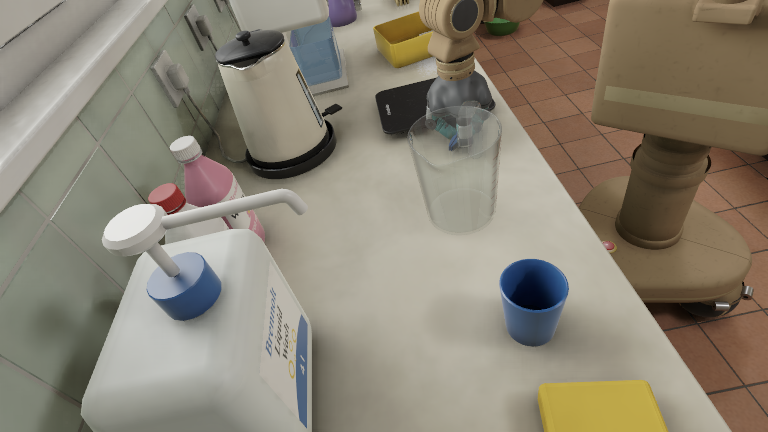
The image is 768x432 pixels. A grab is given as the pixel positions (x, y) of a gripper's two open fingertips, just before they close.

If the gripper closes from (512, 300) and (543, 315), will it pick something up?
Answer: No

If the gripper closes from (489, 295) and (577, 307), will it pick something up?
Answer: Yes

